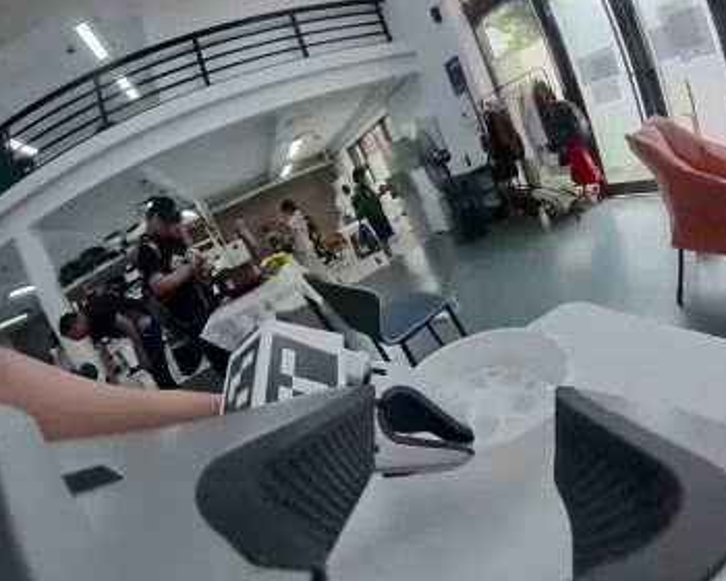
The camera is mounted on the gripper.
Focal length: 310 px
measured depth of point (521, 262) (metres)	2.41
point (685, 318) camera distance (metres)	0.96
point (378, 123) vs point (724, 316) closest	point (724, 316)
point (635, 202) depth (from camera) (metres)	2.10
